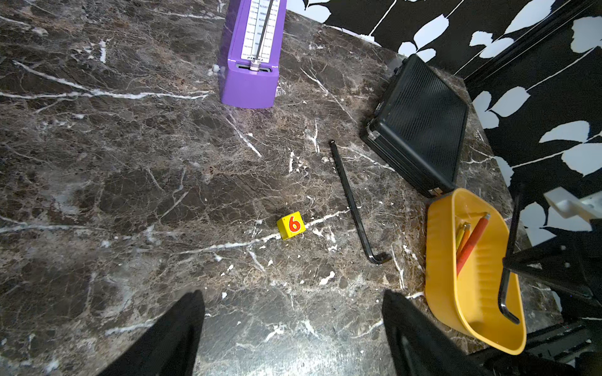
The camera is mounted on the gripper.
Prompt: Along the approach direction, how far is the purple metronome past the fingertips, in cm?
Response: About 26.6 centimeters

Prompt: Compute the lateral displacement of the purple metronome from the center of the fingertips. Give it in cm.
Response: 5.5 centimeters to the left

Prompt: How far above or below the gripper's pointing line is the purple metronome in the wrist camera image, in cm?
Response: 13.4 centimeters up

